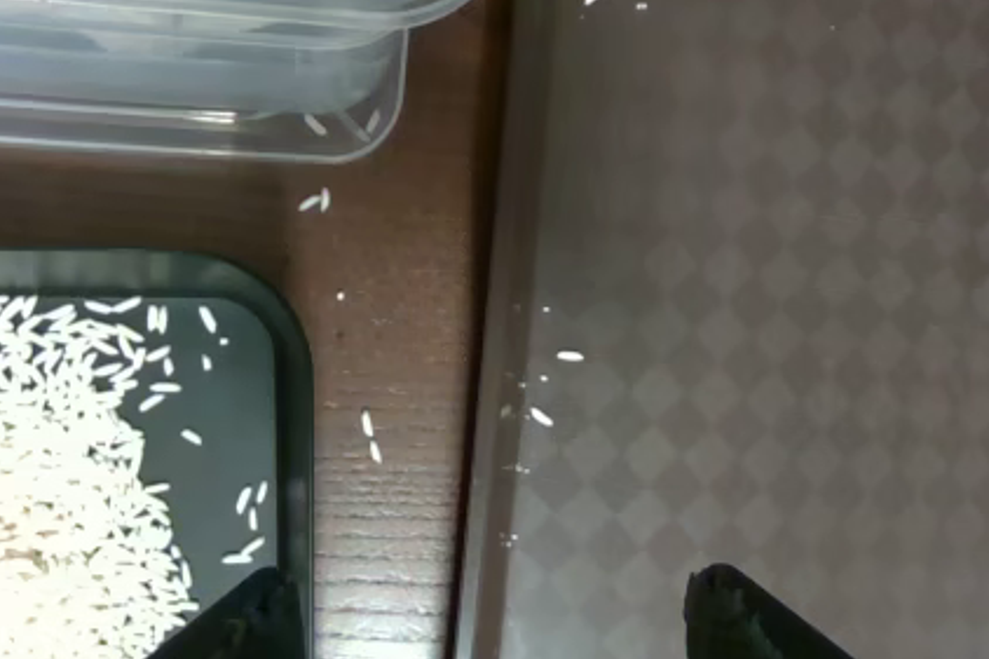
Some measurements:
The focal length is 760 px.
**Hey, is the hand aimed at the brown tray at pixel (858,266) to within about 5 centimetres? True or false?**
false

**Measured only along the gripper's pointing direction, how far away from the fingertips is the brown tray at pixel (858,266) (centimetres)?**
Close to 14.1 centimetres.

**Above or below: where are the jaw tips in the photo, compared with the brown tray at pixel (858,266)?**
In the photo, the jaw tips are below the brown tray at pixel (858,266).

